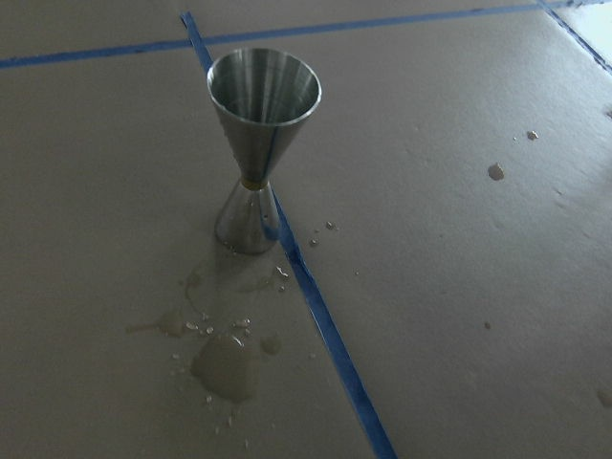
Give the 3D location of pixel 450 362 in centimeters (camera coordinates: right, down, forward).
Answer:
(8.4, 7.6, 25.9)

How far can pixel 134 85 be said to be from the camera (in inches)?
12.98

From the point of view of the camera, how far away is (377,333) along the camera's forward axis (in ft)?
0.86

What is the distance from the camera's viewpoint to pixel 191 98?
1.094 feet

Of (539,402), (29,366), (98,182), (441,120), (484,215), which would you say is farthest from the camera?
(441,120)

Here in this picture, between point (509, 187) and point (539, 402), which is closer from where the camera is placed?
point (539, 402)

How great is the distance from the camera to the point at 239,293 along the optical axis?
25.9 cm

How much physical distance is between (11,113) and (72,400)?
20.0 centimetres

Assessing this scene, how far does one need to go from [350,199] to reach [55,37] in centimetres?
26.0

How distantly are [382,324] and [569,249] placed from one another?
16.1cm

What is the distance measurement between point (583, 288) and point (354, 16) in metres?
0.31

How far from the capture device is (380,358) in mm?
254

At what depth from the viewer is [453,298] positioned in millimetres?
282

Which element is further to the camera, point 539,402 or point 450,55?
point 450,55

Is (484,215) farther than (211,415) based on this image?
Yes

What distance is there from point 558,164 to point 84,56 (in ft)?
1.26

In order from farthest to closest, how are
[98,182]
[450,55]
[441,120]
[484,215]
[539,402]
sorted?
[450,55] > [441,120] > [484,215] > [98,182] > [539,402]

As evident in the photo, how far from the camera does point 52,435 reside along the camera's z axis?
20.7 cm

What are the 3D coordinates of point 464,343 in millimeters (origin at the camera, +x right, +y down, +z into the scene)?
(95, 67, 267)

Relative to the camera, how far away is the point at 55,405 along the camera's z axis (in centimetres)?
21.3

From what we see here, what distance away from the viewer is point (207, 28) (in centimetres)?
37.9

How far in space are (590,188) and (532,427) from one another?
0.21m

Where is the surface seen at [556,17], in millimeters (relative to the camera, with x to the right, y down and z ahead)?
(278, -239, 492)
